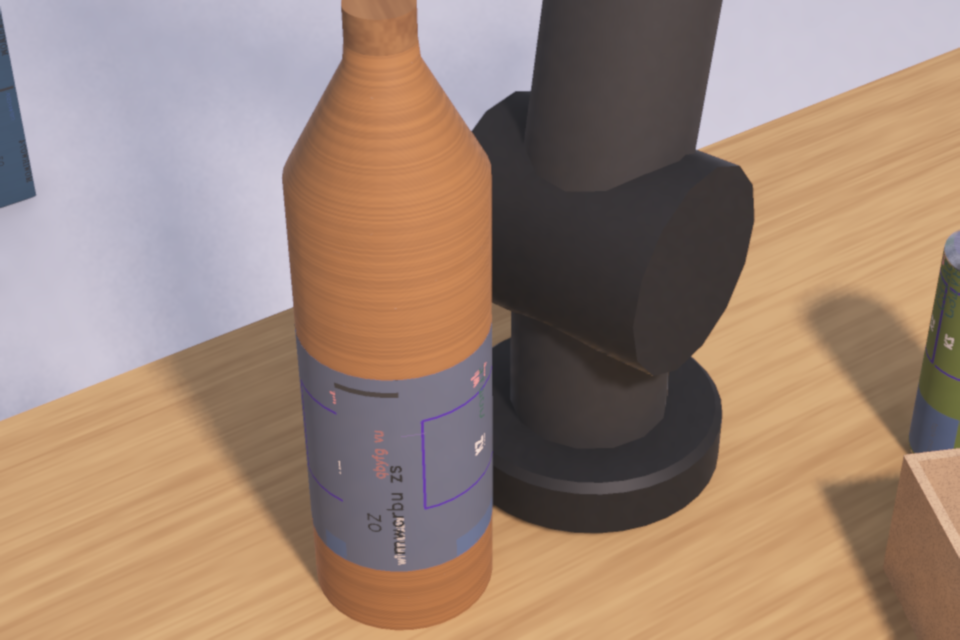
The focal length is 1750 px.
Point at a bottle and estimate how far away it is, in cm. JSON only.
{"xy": [393, 330], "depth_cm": 73.0}
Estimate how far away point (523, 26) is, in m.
2.727
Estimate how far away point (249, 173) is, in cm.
239.3
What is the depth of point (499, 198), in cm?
82.6
